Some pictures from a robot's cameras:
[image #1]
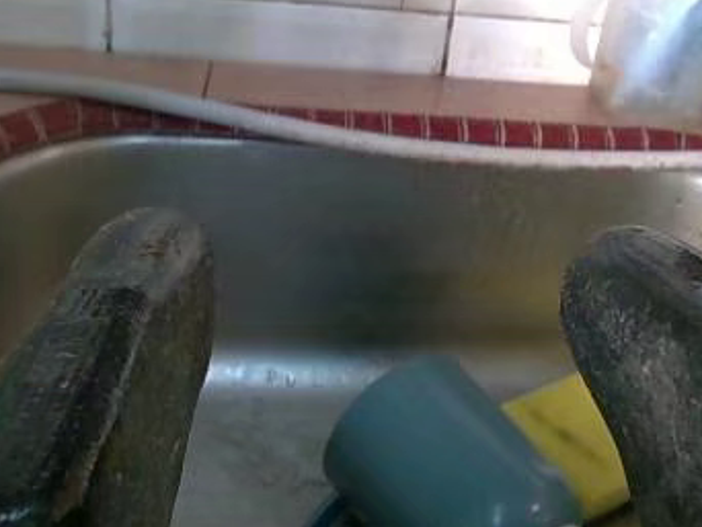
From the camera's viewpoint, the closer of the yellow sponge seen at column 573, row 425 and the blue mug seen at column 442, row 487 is the blue mug.
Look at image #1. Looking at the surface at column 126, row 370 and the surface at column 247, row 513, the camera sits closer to the surface at column 126, row 370.
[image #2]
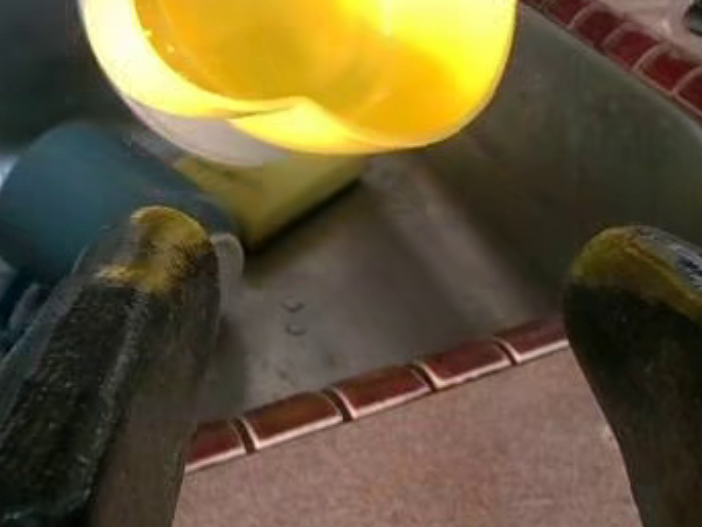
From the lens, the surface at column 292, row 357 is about 385 millimetres away.
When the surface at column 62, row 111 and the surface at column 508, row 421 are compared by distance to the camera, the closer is the surface at column 508, row 421.
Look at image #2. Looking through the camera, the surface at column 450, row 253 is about 430 millimetres away.
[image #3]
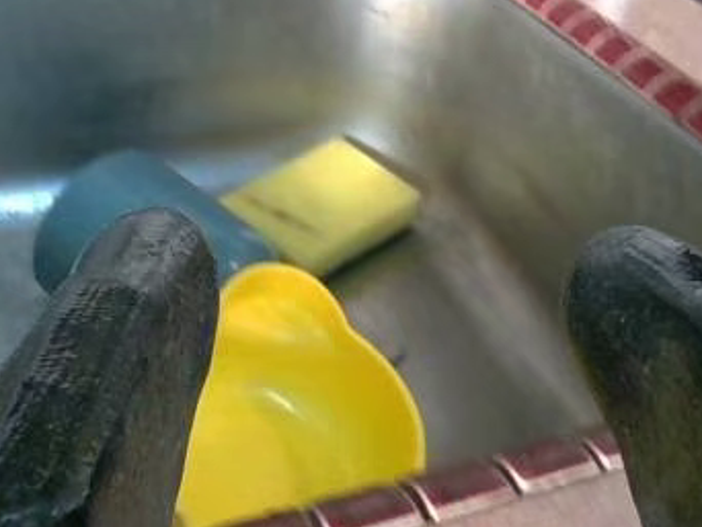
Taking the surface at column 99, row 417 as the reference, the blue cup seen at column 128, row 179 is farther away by 306 millimetres.
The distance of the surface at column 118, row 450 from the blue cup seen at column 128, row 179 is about 320 millimetres.
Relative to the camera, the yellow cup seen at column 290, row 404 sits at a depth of 334 millimetres.
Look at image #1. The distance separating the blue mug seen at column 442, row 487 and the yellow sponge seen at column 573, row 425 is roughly 111 millimetres.
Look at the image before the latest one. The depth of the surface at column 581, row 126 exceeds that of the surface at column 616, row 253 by 247 millimetres.
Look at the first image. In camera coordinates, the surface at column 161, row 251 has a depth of 89 millimetres.
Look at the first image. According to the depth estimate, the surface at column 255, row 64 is 451 millimetres from the camera.
